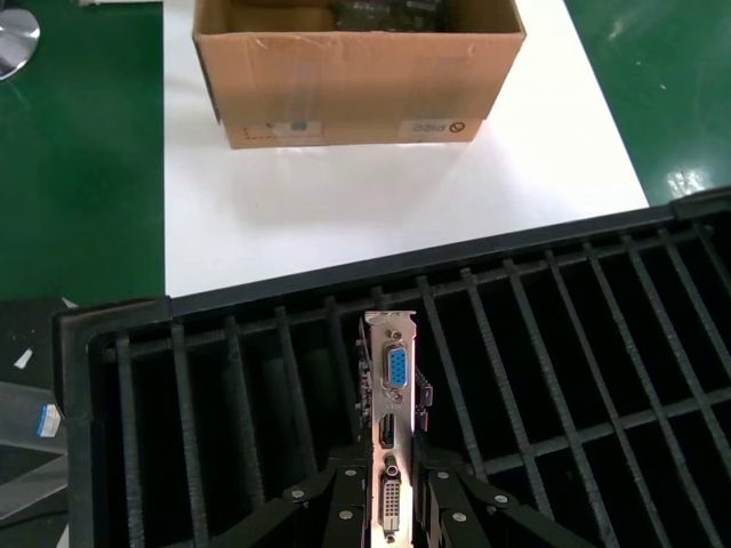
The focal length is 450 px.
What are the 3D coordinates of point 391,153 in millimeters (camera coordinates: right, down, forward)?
(28, -149, 541)

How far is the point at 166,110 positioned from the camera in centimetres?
53.5

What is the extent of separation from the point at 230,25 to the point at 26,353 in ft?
2.23

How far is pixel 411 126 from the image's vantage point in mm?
518

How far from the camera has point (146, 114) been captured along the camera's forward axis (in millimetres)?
1220

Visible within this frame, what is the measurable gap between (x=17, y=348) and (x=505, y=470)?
889 millimetres

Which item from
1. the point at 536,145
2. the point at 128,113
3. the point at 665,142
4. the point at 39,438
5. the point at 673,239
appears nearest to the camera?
the point at 673,239

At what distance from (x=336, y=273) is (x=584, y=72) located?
20.66 inches

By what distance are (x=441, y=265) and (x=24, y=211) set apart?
3.926 ft

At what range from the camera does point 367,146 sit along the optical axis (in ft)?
1.77

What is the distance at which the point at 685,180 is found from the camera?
1469 millimetres

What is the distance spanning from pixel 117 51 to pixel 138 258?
0.65 meters

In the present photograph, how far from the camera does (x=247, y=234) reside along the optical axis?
0.49 metres

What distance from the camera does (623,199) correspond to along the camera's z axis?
21.79 inches

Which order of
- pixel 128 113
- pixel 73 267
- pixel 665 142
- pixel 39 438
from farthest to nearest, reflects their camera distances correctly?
1. pixel 665 142
2. pixel 128 113
3. pixel 73 267
4. pixel 39 438

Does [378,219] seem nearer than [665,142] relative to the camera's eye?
Yes

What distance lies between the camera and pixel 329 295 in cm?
33.0

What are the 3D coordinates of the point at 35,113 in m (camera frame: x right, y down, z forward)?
(-0.889, -0.438, 1.184)

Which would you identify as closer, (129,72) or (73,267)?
(73,267)

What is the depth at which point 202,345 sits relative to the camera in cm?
30.6

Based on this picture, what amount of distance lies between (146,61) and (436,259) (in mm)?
1314

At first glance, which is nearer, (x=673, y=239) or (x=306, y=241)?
(x=673, y=239)

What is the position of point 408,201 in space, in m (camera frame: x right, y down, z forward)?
(0.047, -0.088, 0.520)
